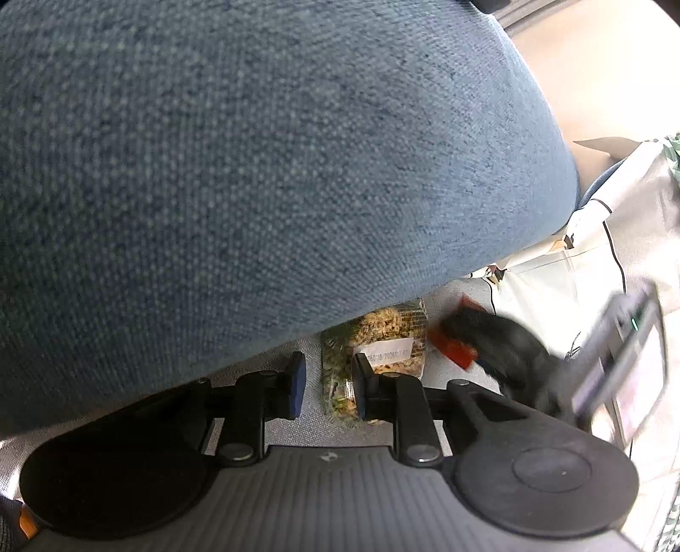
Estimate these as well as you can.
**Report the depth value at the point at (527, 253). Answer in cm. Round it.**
Around 35 centimeters

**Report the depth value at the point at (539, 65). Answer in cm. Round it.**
Around 49 centimeters

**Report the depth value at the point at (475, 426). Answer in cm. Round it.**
Around 7 centimeters

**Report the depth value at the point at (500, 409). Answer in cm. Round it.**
Around 8 centimeters

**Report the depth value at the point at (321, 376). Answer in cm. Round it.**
Around 21 centimeters

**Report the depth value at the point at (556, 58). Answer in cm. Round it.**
Around 45 centimeters

